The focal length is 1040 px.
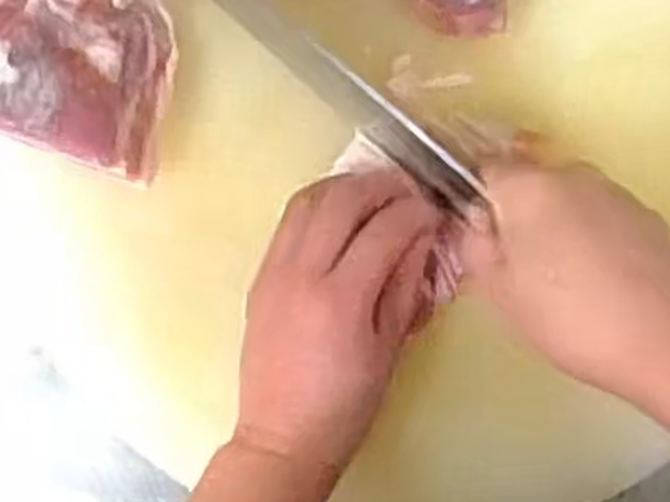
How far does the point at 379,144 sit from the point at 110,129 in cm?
13.7

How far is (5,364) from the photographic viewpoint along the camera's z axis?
1.484 metres

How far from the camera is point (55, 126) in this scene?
0.506 meters

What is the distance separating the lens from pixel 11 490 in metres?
1.477

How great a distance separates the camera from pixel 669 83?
21.22 inches

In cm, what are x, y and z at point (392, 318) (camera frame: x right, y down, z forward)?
(2.9, 3.2, 50.4)

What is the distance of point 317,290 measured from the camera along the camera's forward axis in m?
0.481

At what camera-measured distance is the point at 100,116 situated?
1.690 feet

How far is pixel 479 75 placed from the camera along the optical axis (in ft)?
1.810

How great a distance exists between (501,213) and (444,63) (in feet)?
0.443

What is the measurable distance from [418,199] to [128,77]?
0.158 metres

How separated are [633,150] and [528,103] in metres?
0.061

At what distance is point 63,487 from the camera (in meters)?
1.483

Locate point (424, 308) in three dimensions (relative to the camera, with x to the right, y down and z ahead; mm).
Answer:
(45, 28, 524)

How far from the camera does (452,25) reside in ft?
1.813

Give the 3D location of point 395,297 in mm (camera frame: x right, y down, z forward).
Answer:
(30, 22, 505)

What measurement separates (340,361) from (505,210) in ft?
0.341

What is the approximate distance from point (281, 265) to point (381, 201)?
2.22 inches
